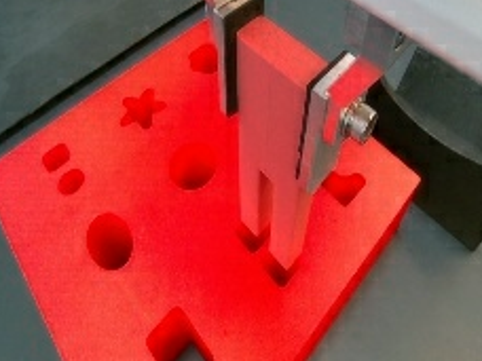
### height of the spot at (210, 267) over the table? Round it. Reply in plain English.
It's 0.05 meters up.

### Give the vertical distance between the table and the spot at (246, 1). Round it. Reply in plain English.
Its height is 0.17 meters.

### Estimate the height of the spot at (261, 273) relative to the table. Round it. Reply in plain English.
It's 0.05 meters up.

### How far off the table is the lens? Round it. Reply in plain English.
The camera is at 0.23 meters.

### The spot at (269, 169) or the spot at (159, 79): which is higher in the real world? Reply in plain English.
It's the spot at (269, 169).

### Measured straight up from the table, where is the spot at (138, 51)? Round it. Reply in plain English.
Its height is 0.00 meters.

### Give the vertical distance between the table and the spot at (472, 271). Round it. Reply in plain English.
Its height is 0.00 meters.

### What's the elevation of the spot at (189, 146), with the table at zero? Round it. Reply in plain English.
Its height is 0.05 meters.

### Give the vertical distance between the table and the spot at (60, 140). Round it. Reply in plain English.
Its height is 0.05 meters.

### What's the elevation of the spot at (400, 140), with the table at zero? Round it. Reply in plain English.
It's 0.04 meters up.

